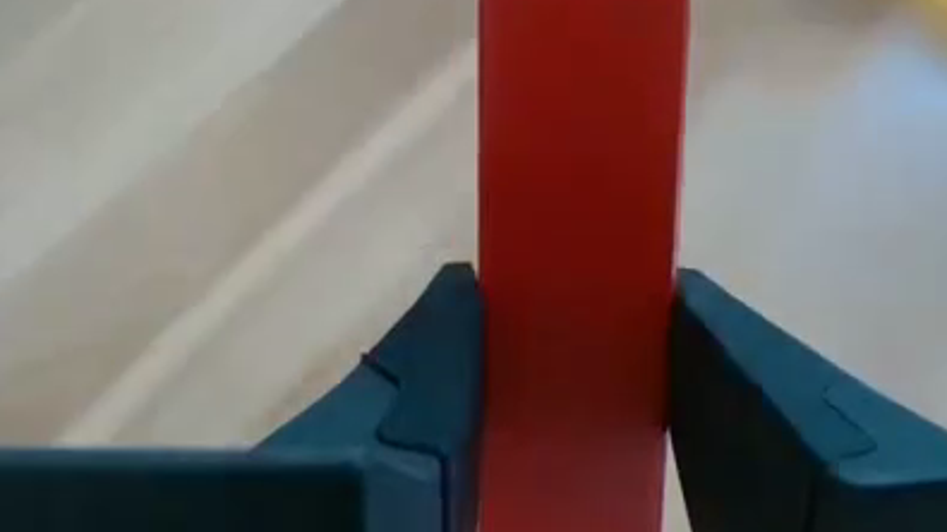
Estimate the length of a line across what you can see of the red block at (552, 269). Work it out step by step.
True size ≈ 2.4 cm
Endpoints: (478, 269), (672, 271)
Apparent size = √((672 − 478)² + (271 − 269)²) = 194 px
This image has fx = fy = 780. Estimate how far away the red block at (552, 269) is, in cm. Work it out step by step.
Distance from the camera = focal length × true size / apparent size = 780 × 2.4 / 194 = 9.6 cm
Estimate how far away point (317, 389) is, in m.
0.263
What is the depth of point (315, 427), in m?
0.063
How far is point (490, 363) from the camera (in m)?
0.095
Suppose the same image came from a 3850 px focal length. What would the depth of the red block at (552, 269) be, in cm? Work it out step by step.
Distance from the camera = focal length × true size / apparent size = 3850 × 2.4 / 194 = 47.6 cm
